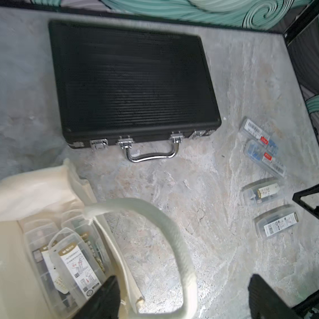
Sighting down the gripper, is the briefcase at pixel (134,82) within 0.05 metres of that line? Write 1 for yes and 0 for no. 0
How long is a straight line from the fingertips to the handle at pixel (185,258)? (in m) 0.034 metres.
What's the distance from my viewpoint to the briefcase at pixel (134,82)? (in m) 0.360 metres.
